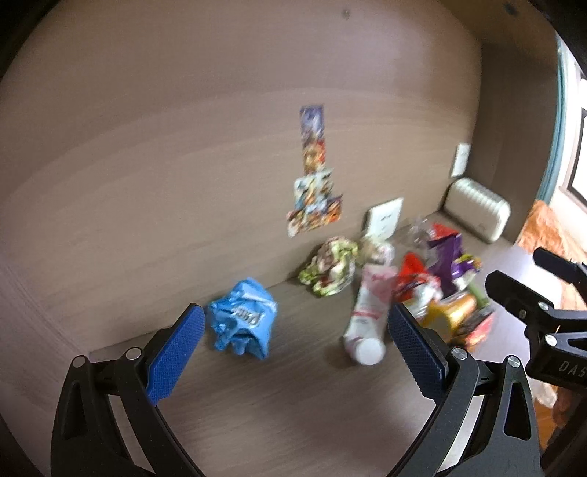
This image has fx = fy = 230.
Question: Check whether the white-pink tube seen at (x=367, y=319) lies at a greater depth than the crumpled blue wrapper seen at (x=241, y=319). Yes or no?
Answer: yes

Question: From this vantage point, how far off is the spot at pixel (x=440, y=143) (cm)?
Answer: roughly 34.4 cm

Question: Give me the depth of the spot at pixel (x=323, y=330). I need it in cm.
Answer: roughly 28.0 cm

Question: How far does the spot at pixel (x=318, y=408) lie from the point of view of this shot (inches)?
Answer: roughly 8.0 in

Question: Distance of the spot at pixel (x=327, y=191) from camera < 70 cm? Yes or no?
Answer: yes

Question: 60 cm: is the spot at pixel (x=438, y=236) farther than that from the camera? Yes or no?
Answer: no

